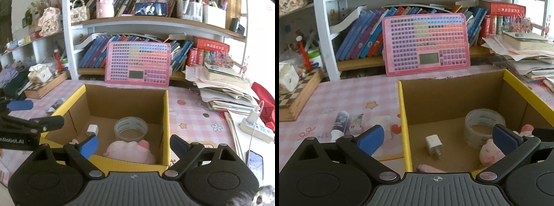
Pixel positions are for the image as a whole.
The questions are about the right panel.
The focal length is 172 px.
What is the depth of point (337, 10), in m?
0.636
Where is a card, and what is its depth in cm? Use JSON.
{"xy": [356, 123], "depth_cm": 35.2}
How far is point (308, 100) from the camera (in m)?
0.446
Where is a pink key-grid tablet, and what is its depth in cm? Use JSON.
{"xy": [426, 46], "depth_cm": 60.2}
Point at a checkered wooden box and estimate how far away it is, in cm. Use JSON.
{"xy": [294, 96], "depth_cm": 37.8}
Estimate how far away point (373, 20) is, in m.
0.582
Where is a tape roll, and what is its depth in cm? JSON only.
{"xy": [472, 133], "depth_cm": 29.8}
